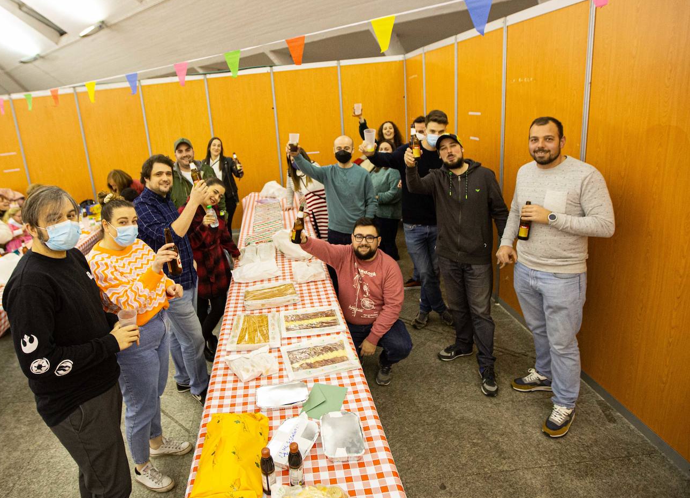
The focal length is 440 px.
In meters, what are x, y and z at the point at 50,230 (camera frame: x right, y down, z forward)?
(-1.03, -0.06, 1.52)

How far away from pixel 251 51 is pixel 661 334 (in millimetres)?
9466

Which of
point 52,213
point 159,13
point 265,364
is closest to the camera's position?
point 52,213

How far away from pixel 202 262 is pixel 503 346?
8.14 feet

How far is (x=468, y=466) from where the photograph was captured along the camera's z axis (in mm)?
2412

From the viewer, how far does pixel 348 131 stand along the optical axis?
273 inches

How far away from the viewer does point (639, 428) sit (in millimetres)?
2577

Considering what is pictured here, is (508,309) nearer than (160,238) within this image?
No

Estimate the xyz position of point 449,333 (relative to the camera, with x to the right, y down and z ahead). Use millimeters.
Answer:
(924, 752, 3840)

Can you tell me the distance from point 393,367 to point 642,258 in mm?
1838

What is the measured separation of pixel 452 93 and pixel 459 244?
247 cm

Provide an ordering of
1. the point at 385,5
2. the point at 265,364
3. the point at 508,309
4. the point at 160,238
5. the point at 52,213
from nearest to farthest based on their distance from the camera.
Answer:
1. the point at 52,213
2. the point at 265,364
3. the point at 160,238
4. the point at 508,309
5. the point at 385,5

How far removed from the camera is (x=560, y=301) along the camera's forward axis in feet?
8.28

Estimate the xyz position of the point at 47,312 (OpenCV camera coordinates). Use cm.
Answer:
(-102, 22, 150)

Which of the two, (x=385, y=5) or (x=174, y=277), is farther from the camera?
(x=385, y=5)

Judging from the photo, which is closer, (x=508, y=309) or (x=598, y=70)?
(x=598, y=70)

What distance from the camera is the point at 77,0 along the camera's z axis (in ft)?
29.5

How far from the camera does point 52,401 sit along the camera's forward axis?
1587 mm

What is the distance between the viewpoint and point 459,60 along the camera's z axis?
14.8 ft

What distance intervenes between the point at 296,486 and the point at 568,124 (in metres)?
2.75

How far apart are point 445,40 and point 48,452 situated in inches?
200

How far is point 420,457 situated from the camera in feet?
8.21

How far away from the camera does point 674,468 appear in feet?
7.57
